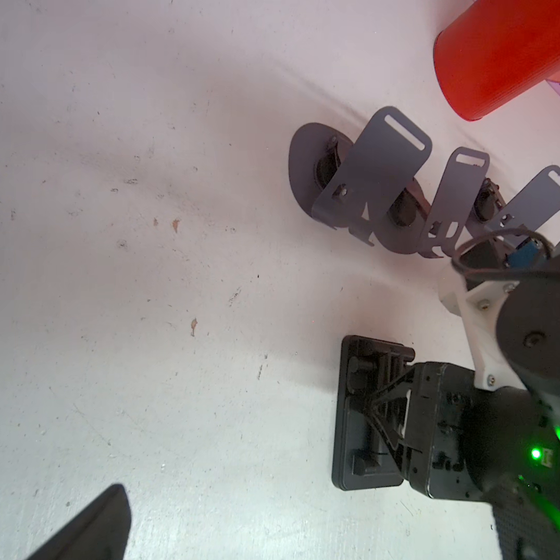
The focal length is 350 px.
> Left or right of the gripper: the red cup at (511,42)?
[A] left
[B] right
[B]
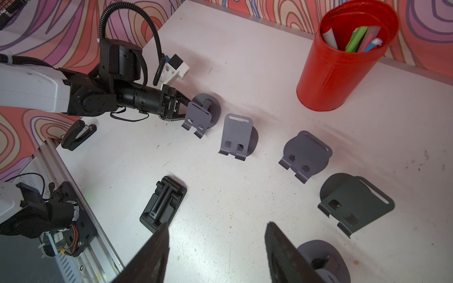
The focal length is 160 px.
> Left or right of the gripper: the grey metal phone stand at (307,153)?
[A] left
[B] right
[B]
